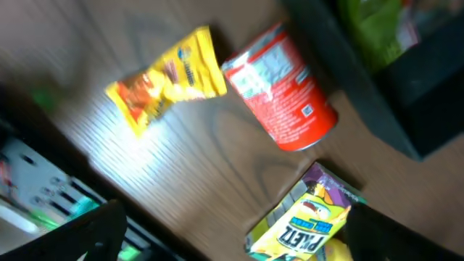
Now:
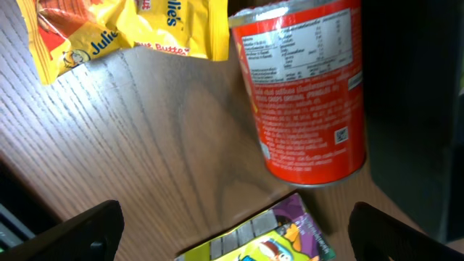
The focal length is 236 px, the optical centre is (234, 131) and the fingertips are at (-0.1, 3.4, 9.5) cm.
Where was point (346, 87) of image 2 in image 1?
[296, 82]
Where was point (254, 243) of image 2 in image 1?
[295, 206]
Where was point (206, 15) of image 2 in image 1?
[208, 73]
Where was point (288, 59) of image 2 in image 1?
[256, 80]
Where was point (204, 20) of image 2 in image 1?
[208, 76]
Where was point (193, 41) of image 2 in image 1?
[206, 89]
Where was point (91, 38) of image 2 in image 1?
[154, 107]
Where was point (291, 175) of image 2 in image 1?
[290, 145]
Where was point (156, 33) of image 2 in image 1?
[186, 92]
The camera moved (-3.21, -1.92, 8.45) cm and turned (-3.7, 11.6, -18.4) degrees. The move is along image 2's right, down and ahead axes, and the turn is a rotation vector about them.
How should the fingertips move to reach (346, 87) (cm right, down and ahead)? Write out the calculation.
Match in image 1: (296, 82)
Lens distortion: small
Without the rotation = (296, 82) rotated by (3.7, -11.6, 18.4) degrees = (262, 82)
Shift in x = 262 − 346 = -84 px
Pixels from centre = 262 − 234 = 28 px
Depth = (focal length × move right − pixels from centre × move ahead) ÷ shift = (236 × (-3.21) − 28 × 8.45) ÷ (-84) = (-757.56 − 236.6) ÷ (-84) = -994.16 ÷ (-84) = 11.8 cm
Right of the camera = (x − centre x) × depth ÷ focal length = (346 − 234) × 11.8 ÷ 236 = 5.6 cm
Down from the camera = (y − centre y) × depth ÷ focal length = (87 − 131) × 11.8 ÷ 236 = -2.2 cm
Offset = (right, down, depth) − fingertips = (5.6, -2.2, 11.8) − (-0.1, 3.4, 9.5) = (5.7, -5.6, 2.3) cm
Between the fingers? no
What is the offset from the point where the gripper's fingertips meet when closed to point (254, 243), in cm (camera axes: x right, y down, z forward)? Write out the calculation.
Match in image 1: (295, 206)
Lens distortion: small
Without the rotation = (295, 206) rotated by (3.7, -11.6, 18.4) degrees = (223, 196)
Shift in y = 196 − 243 = -47 px
Pixels from centre = 196 − 131 = 65 px
Depth = (focal length × move down − pixels from centre × move ahead) ÷ shift = (236 × (-1.92) − 65 × 8.45) ÷ (-47) = (-453.12 − 549.25) ÷ (-47) = -1002.37 ÷ (-47) = 21.3 cm
Right of the camera = (x − centre x) × depth ÷ focal length = (254 − 234) × 21.3 ÷ 236 = 1.8 cm
Down from the camera = (y − centre y) × depth ÷ focal length = (243 − 131) × 21.3 ÷ 236 = 10.1 cm
Offset = (right, down, depth) − fingertips = (1.8, 10.1, 21.3) − (-0.1, 3.4, 9.5) = (1.9, 6.7, 11.8) cm
Between the fingers? no
